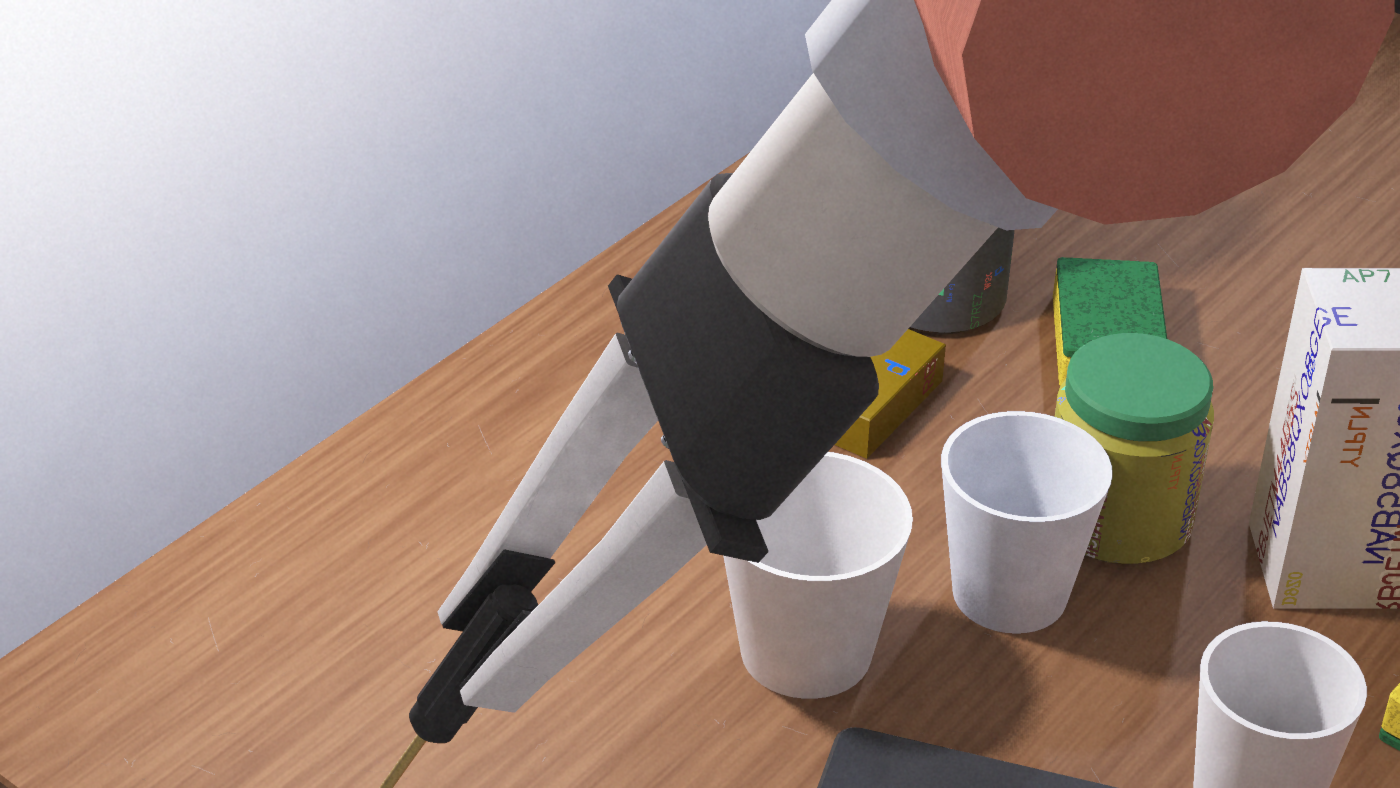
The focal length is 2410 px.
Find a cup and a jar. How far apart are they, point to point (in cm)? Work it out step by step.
Cup: pixel (1024, 480), depth: about 117.9 cm
Jar: pixel (1142, 439), depth: about 114.8 cm
Offset in the image plane: about 5.6 cm
Depth offset = 117.9 - 114.8 = 3.1 cm
Total distance = sqrt(offset in the image plane^2 + depth offset^2) = sqrt(5.6^2 + 3.1^2) = 6.4 cm
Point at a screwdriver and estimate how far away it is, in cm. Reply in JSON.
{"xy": [444, 687], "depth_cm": 75.7}
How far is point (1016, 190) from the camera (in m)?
0.610
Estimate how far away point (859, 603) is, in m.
1.081
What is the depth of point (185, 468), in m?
1.410
